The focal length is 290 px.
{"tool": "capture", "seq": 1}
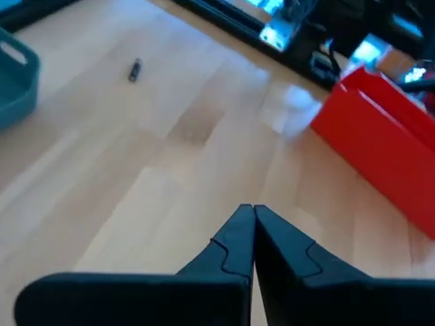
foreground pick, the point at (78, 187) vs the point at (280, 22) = The point at (78, 187)
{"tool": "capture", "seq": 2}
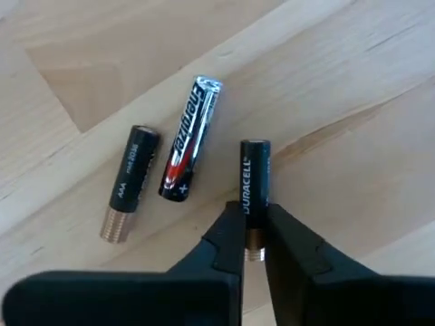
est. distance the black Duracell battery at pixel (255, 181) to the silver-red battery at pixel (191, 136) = 1 inch
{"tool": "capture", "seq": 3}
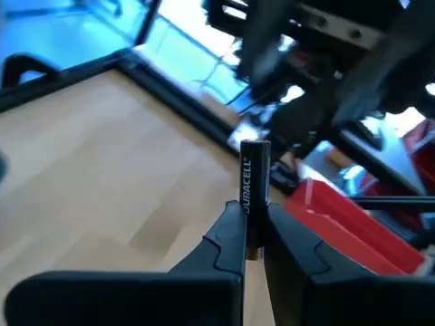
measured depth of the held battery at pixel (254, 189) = 4 inches
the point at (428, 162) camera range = 75 inches
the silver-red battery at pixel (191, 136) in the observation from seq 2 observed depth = 4 inches
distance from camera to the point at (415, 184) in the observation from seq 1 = 16 inches
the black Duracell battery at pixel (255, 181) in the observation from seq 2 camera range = 4 inches
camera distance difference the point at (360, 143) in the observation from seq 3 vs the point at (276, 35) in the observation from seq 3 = 30 inches
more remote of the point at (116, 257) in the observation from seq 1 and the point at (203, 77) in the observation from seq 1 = The point at (203, 77) in the observation from seq 1
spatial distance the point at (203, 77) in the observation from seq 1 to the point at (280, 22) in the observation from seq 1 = 11 inches
